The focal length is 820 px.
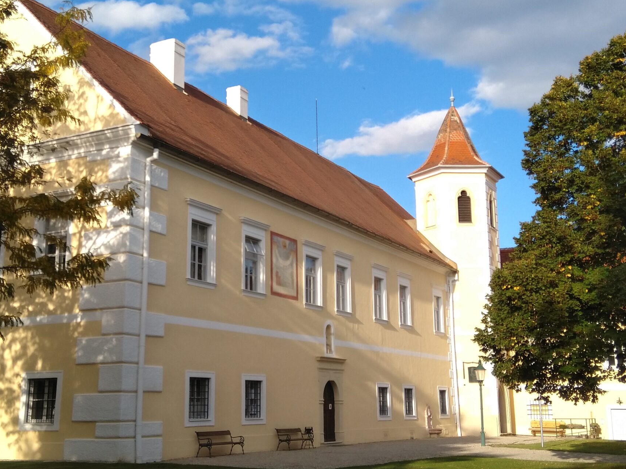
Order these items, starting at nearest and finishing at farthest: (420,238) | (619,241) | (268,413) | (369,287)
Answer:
(619,241) < (268,413) < (369,287) < (420,238)

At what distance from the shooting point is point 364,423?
2720 centimetres

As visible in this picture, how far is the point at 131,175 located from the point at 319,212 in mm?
8393

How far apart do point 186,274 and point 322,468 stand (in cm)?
578

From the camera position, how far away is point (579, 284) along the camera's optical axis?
1570 cm

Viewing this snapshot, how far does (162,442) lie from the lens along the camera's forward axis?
17.9m

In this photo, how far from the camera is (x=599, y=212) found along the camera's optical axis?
16.1 metres

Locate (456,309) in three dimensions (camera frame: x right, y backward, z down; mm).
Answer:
(6378, -36768, 3357)

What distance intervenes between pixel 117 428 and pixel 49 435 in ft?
6.06

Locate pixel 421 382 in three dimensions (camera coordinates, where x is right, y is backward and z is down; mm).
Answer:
(4242, -32308, 5773)

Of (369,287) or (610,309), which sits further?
(369,287)

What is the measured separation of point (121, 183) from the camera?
18.4 m

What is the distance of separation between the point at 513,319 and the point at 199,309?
7542mm

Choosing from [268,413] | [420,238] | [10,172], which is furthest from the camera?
[420,238]

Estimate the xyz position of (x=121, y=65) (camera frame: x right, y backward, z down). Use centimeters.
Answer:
(-536, -2281, -475)

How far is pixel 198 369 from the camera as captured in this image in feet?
63.8

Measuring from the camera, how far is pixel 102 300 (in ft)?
58.2

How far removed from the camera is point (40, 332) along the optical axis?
60.7 ft

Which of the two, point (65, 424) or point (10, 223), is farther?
point (65, 424)

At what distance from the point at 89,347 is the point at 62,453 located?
229 centimetres

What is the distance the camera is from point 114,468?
15.5m

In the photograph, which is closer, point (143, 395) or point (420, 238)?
point (143, 395)

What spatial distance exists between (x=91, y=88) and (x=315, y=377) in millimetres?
10801
